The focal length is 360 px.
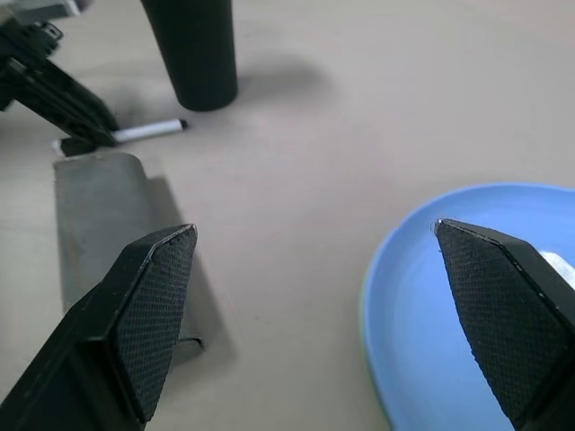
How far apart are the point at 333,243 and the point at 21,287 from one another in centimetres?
19.1

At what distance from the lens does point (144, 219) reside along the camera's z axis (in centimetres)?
21.2

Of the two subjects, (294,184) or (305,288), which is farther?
(294,184)

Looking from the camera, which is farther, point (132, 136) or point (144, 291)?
point (132, 136)

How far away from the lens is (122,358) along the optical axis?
0.199ft

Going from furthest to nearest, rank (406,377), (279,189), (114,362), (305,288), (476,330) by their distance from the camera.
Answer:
(279,189)
(305,288)
(406,377)
(476,330)
(114,362)

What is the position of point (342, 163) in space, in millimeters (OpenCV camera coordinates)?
(45, -38, 264)

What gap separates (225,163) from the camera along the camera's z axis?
10.78 inches

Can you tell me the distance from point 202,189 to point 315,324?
0.427 feet

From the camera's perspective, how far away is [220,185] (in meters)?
0.260

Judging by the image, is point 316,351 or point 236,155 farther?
point 236,155

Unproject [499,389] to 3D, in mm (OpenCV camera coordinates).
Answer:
(44, 36, 71)

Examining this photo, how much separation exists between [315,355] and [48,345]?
137 mm

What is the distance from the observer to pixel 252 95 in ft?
1.089

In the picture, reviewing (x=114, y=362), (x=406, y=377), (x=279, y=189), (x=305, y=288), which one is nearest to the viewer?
(x=114, y=362)

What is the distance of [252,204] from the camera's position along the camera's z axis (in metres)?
0.245

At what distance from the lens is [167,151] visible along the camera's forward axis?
287mm

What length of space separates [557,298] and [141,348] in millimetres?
76

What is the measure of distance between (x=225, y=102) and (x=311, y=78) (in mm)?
88

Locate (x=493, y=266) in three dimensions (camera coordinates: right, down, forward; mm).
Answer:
(45, 11, 75)

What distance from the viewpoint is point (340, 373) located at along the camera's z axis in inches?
6.56

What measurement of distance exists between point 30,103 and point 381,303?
26.6cm

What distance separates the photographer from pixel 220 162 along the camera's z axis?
0.904 feet
